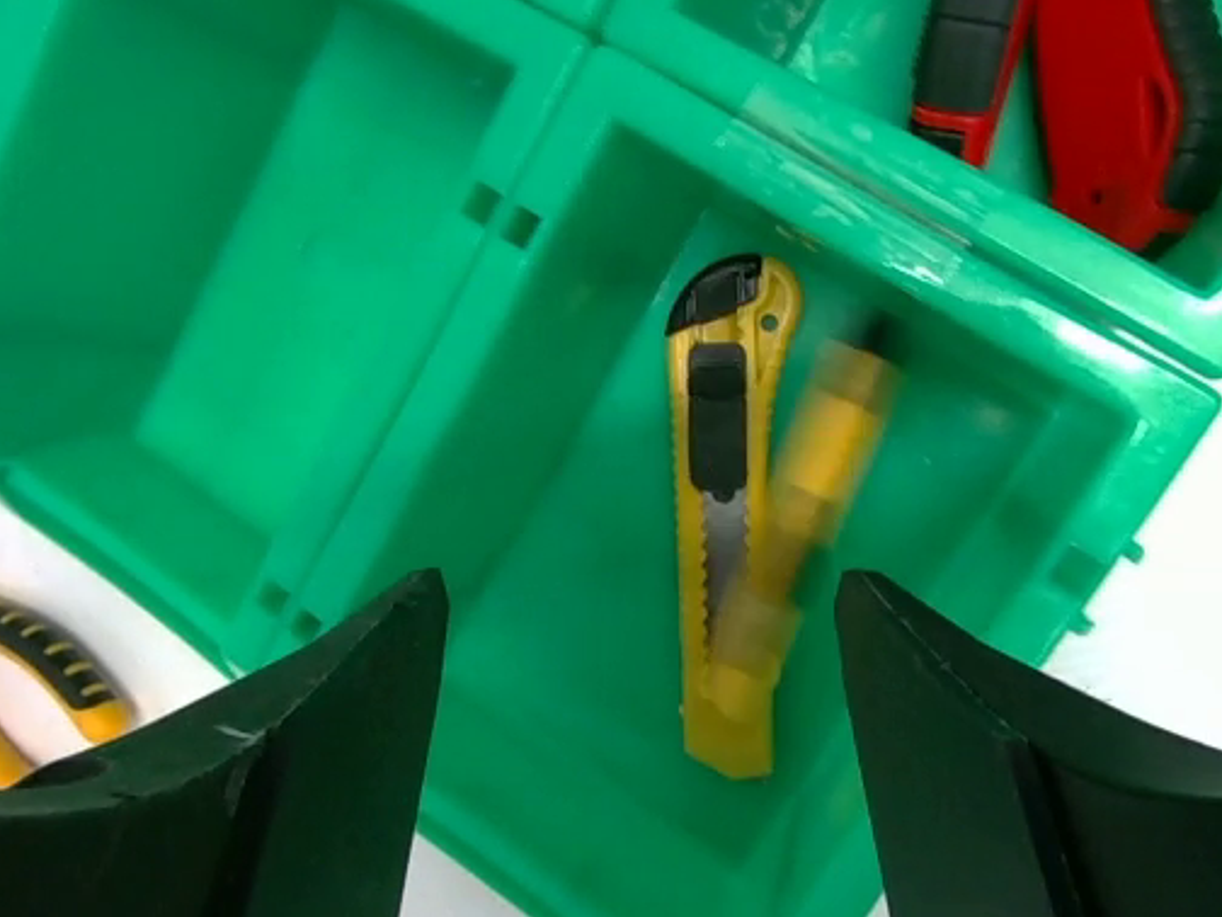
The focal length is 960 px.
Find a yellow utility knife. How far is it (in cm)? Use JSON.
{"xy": [733, 316], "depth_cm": 22.8}
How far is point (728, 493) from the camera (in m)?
0.230
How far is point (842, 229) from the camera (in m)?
0.154
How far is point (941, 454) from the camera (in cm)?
22.4
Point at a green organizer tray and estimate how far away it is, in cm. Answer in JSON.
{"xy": [714, 891], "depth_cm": 23.2}
